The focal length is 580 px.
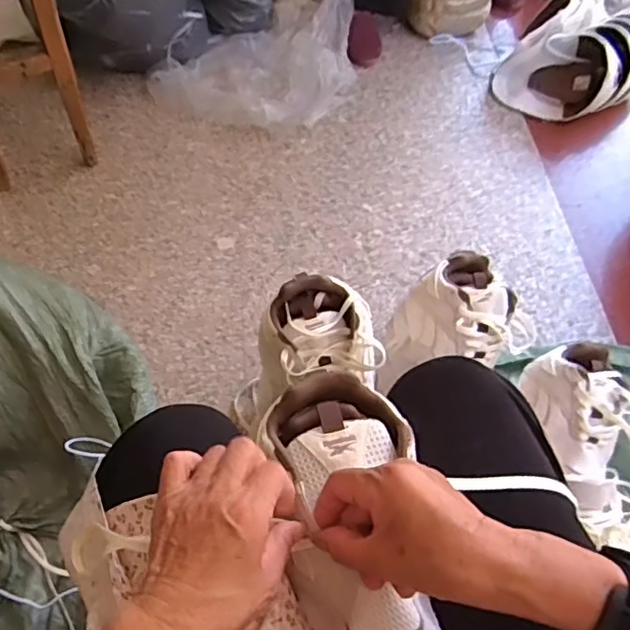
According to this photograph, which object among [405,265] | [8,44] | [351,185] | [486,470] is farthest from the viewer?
[8,44]

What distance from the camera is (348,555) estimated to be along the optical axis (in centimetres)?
35.0

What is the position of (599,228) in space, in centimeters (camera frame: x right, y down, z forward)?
(51.1, -14.8, 123.6)

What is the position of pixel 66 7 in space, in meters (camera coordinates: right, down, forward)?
(-0.490, -0.592, 1.130)

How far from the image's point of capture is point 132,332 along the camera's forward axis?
96.7 centimetres

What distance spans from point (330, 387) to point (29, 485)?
0.567 m

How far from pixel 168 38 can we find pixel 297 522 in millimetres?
1264

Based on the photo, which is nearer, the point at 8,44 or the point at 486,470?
the point at 486,470

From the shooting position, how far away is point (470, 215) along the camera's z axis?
121.5 cm

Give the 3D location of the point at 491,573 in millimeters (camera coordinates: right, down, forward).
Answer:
(90, 138, 312)

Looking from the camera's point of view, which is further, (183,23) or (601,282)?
(183,23)

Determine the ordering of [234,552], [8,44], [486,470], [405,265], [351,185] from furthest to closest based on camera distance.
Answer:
[8,44], [351,185], [405,265], [486,470], [234,552]

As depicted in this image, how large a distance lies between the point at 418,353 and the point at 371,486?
0.516 meters

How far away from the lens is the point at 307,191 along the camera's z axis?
1.216 m

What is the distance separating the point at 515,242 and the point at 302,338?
648 millimetres

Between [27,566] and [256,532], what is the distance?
1.907 ft

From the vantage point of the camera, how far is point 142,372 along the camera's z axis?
83.0cm

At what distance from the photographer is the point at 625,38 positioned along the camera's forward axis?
1362 millimetres

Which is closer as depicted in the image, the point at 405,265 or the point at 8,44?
the point at 405,265

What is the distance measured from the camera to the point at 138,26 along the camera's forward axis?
1232 mm

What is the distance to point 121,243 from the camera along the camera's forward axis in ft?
3.549

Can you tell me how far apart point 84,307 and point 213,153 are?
1.786ft

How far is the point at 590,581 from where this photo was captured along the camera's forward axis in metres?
0.308
